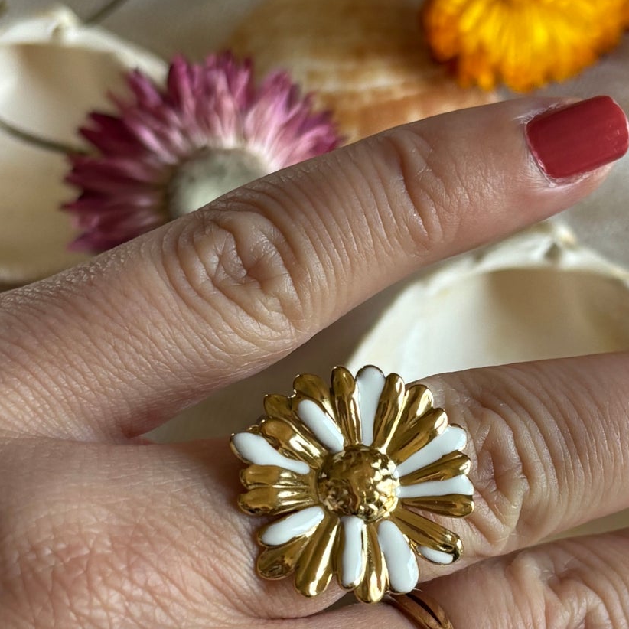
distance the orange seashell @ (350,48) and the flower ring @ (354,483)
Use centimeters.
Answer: ~10.6 cm
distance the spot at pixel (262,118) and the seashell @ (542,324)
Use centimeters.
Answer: ~4.5 cm
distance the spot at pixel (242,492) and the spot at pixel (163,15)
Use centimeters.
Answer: ~14.7 cm
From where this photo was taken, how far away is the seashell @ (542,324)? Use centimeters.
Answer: ~27.0 cm
